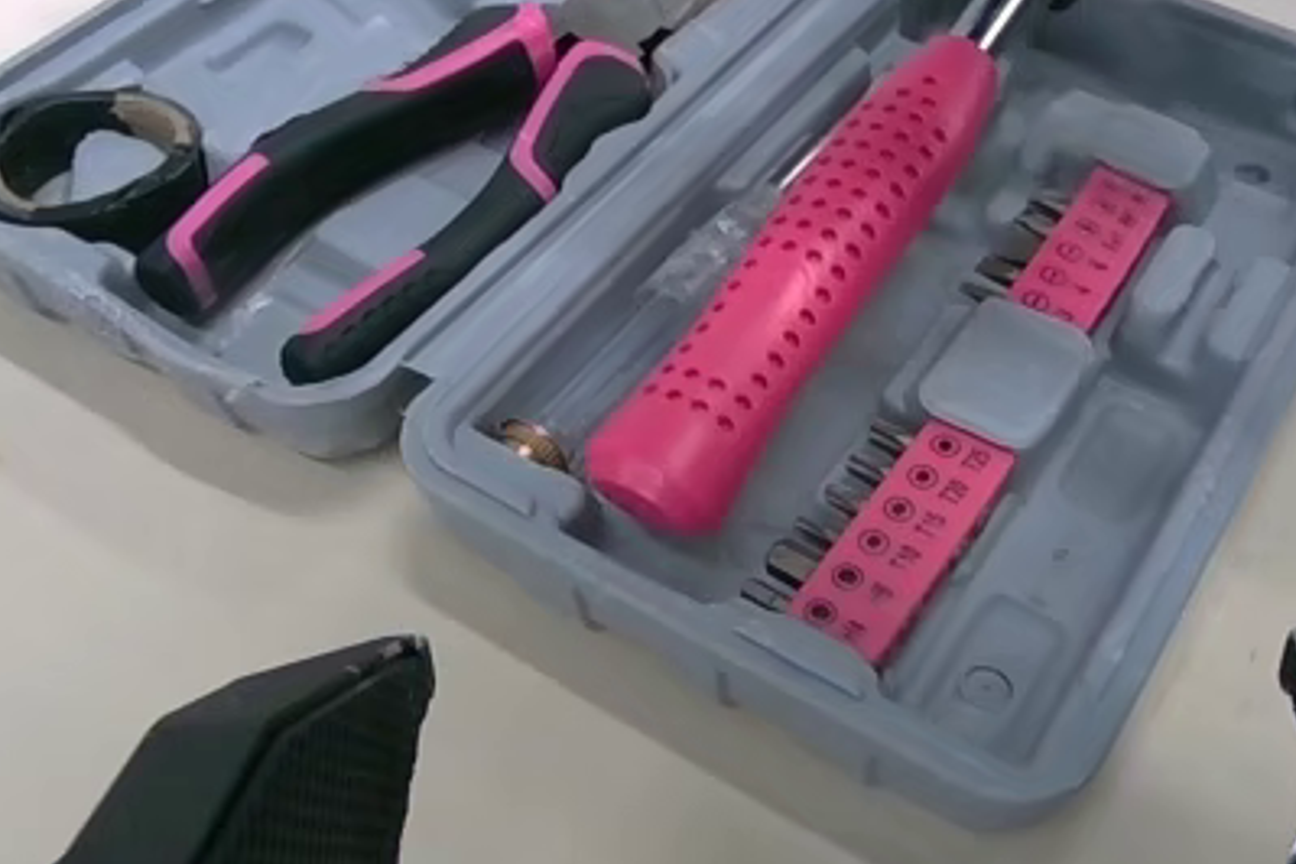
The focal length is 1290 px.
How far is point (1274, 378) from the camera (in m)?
0.219
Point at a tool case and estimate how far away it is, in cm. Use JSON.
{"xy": [1274, 138], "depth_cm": 27.5}
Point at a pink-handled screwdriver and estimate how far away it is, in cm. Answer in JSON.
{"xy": [670, 456], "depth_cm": 19.6}
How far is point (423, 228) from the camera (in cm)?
25.3
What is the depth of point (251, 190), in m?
0.240
